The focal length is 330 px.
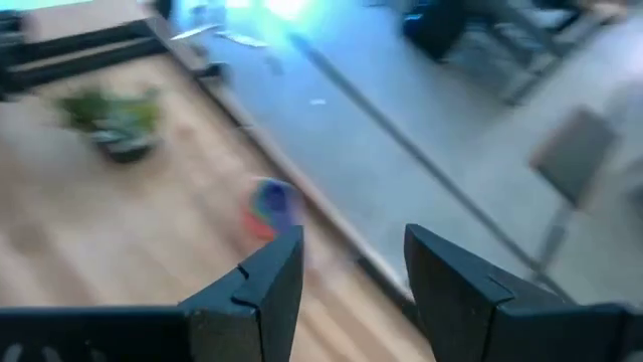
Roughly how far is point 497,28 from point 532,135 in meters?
1.017

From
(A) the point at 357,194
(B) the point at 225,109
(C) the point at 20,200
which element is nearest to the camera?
(C) the point at 20,200

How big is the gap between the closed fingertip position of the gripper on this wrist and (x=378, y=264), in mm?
482

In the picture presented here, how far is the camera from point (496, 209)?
2.084 m

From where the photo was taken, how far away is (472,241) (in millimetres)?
1875

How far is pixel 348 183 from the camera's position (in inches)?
70.82

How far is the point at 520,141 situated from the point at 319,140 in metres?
1.738

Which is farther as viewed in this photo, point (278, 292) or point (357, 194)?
point (357, 194)

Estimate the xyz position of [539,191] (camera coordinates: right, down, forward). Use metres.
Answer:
(1.518, 0.070, 2.322)

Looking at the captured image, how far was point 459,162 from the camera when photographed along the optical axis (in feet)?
7.284

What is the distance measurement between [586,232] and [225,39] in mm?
2773

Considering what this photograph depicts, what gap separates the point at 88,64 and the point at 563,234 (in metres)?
2.612

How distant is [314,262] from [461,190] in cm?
176.6

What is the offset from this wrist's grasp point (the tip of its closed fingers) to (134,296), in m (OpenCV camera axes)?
(-0.272, 0.136, 0.329)

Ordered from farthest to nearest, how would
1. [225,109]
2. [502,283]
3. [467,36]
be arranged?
[467,36] → [225,109] → [502,283]

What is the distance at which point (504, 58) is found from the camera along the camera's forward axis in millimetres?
3175

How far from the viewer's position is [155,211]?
50.6 cm

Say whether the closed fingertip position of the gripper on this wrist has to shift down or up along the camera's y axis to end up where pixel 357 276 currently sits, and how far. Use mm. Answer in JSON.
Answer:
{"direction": "down", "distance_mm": 143}

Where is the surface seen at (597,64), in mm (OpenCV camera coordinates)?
(3183, -1376, 3809)

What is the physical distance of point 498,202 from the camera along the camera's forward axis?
2.126 metres

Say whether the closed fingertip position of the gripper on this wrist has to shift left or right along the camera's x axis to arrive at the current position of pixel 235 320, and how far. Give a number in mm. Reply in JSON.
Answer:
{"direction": "left", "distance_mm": 24}

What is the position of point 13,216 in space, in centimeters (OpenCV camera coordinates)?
(-42.6, 4.8, 44.0)

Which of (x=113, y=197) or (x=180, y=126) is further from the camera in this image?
(x=180, y=126)

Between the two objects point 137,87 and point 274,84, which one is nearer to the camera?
point 137,87

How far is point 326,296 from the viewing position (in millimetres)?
525

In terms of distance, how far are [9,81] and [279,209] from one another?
346mm

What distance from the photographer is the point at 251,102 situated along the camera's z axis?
188.7 centimetres
